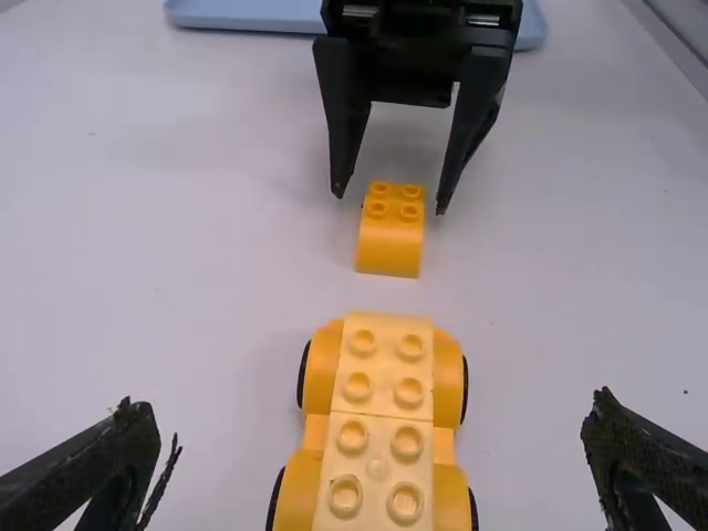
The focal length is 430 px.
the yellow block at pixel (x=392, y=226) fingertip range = 131 mm.
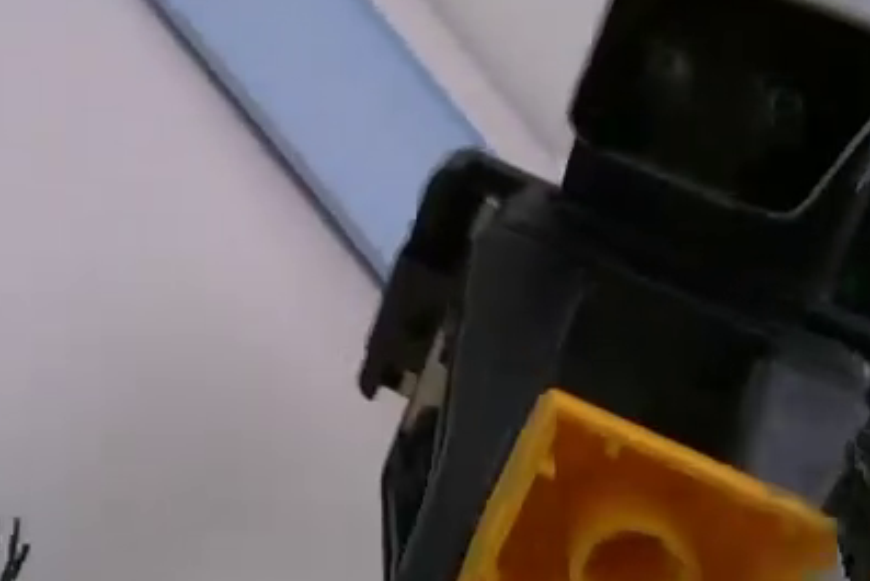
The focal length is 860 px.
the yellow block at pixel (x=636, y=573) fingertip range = 25 mm.
